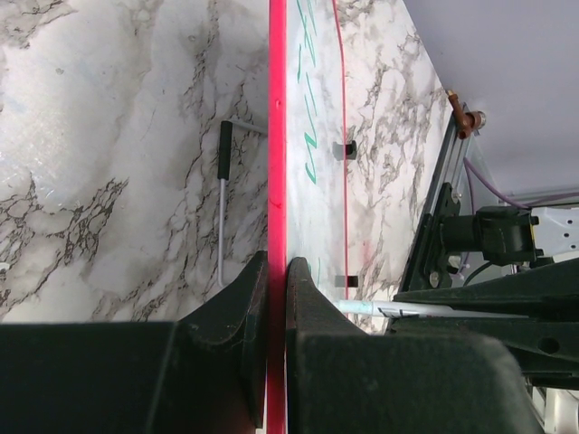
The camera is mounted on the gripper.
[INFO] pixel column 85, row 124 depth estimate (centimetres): 24.1
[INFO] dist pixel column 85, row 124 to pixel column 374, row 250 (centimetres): 36.4
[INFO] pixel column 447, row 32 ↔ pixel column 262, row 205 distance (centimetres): 53.2
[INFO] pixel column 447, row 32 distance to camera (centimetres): 63.2
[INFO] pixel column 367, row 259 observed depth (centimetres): 46.5
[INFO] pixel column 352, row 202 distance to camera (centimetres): 45.0
